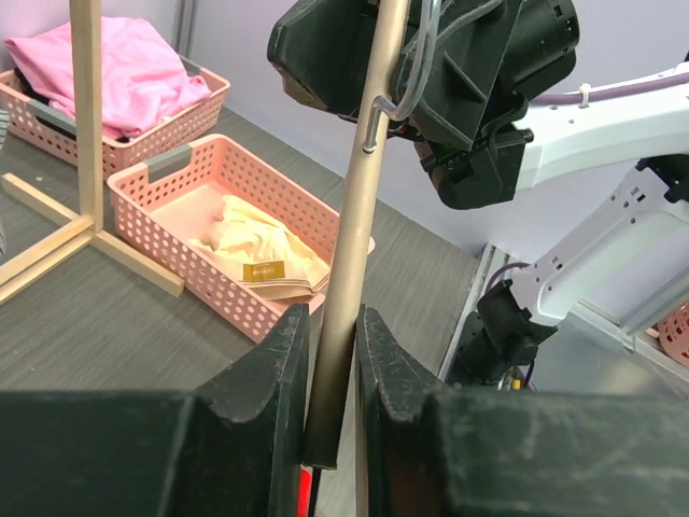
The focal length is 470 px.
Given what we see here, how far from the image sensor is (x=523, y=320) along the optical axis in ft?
1.791

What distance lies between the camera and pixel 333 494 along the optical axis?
18.62 inches

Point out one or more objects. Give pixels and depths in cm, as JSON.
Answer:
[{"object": "cream underwear", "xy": [253, 248], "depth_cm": 60.4}]

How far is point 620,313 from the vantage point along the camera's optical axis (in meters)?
0.854

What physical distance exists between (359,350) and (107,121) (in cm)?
66.1

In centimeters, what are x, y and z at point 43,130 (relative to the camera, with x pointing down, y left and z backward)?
(-17.6, 41.6, -62.6)

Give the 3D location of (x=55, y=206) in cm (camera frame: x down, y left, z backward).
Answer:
(-6.6, 36.2, -56.9)

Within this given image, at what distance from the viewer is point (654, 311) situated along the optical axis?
810mm

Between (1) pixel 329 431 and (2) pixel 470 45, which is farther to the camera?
(2) pixel 470 45

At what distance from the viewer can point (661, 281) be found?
795 millimetres

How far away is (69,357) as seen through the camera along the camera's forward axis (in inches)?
18.53

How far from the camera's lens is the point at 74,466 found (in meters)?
0.031

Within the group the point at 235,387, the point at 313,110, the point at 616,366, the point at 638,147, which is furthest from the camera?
the point at 313,110

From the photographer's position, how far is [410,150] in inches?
34.00

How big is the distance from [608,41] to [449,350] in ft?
1.609

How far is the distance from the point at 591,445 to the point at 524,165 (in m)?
0.349

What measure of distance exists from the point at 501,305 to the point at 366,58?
1.386ft

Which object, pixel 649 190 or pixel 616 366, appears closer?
pixel 649 190
